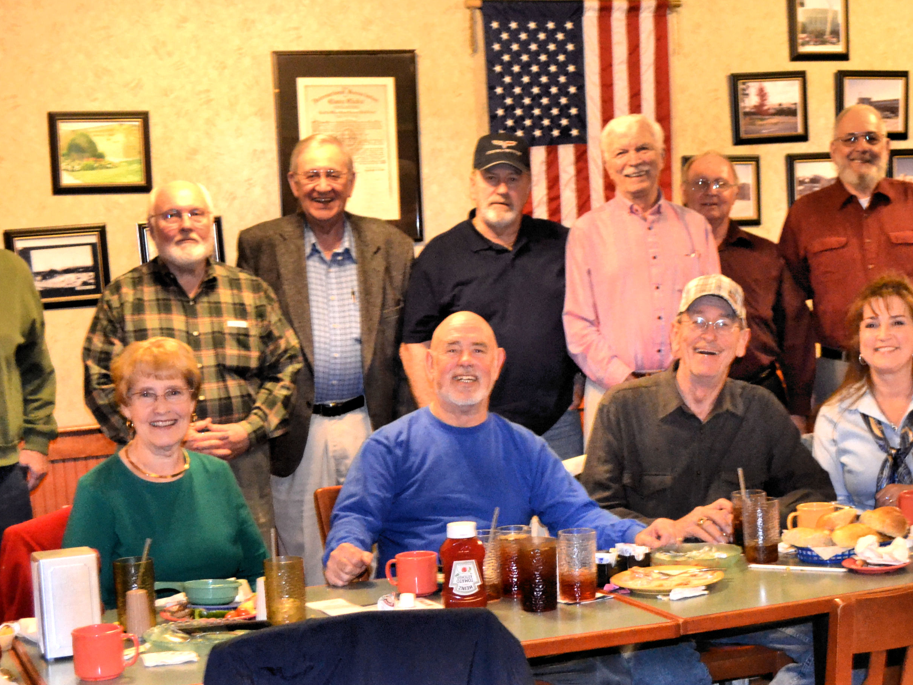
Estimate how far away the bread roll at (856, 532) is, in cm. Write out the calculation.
Endpoints: (835, 544), (866, 524)
Physical size ≈ 8.4 cm
Size in pixels = sqrt((866 - 835)^2 + (544 - 524)^2) = 37 px
Focal length ≈ 1280 px
Depth = focal length * physical size / size in pixels = 1280 * 8.4 / 37 = 290.6 cm
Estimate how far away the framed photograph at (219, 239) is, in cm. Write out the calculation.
Endpoints: (138, 245), (224, 238)
Physical size ≈ 35.9 cm
Size in pixels = sqrt((224 - 138)^2 + (245 - 238)^2) = 86 px
Depth = focal length * physical size / size in pixels = 1280 * 35.9 / 86 = 534.3 cm
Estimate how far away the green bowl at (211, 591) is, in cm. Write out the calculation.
Endpoints: (184, 591), (238, 589)
Physical size ≈ 11.1 cm
Size in pixels = sqrt((238 - 184)^2 + (591 - 589)^2) = 54 px
Depth = focal length * physical size / size in pixels = 1280 * 11.1 / 54 = 263.1 cm
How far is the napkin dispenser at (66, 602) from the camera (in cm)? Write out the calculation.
Endpoints: (61, 549), (71, 656)
Physical size ≈ 19.5 cm
Size in pixels = sqrt((71 - 61)^2 + (656 - 549)^2) = 107 px
Depth = focal length * physical size / size in pixels = 1280 * 19.5 / 107 = 233.3 cm
